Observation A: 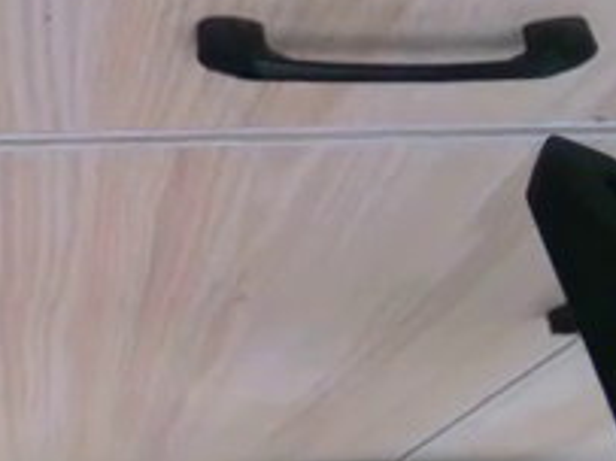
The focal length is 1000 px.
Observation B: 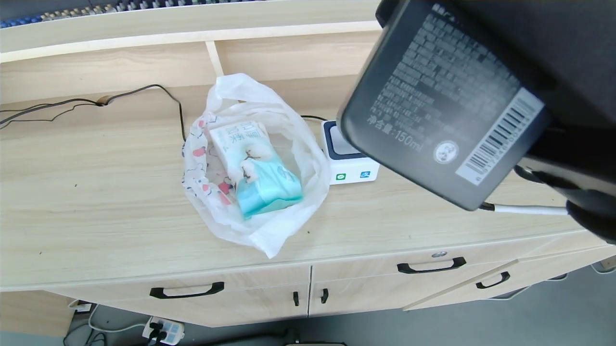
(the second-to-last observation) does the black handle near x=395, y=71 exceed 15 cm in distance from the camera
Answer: yes
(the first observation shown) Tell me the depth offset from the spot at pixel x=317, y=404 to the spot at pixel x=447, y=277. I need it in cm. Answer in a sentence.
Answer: Depth difference is -18.2 cm.
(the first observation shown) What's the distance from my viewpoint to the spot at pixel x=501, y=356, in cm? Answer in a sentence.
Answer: The depth is 64.9 cm.
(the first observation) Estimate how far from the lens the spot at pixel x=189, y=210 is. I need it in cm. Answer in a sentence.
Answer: I'd estimate 40.4 cm.
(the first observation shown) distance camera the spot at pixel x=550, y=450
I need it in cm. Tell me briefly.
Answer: Estimated at 91.5 cm.
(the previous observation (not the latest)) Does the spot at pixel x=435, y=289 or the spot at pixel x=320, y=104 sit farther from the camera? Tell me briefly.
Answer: Looks like the spot at pixel x=435, y=289.
